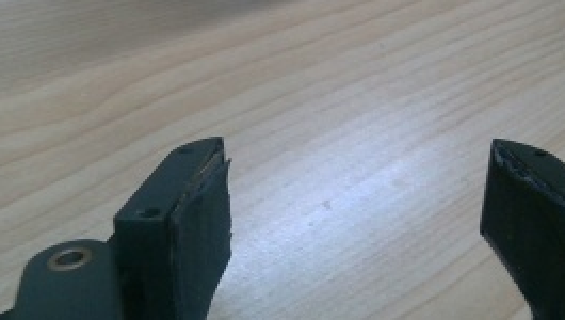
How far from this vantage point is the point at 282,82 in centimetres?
18.2

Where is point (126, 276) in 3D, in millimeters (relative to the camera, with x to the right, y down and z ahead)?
(-25, 19, 76)

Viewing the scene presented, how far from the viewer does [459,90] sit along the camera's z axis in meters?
0.193

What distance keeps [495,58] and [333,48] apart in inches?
3.08

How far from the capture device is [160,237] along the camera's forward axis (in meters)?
0.074

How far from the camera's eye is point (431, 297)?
0.466 feet

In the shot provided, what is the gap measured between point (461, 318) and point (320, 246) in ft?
0.164

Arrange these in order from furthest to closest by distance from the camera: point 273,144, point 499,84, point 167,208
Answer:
point 499,84
point 273,144
point 167,208

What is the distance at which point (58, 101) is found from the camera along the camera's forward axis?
16.4cm

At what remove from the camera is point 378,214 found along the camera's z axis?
0.511ft

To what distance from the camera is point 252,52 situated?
18.8 cm

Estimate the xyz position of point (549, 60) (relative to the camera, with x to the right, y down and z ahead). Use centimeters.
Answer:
(12.9, -4.8, 21.3)

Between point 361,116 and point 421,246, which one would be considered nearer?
point 421,246

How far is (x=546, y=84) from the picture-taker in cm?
20.3

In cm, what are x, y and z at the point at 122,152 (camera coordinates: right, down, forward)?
(-5.2, -0.2, 15.6)

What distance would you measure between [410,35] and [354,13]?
0.027m

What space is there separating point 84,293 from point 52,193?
89 millimetres

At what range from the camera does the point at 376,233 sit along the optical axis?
152 millimetres

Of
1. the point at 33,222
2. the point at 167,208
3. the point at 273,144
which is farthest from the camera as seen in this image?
the point at 273,144

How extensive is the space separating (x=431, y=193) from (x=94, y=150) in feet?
0.380

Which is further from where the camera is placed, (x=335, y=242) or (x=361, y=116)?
(x=361, y=116)

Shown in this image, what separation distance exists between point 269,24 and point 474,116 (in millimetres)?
94

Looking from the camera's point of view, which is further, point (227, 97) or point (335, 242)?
point (227, 97)
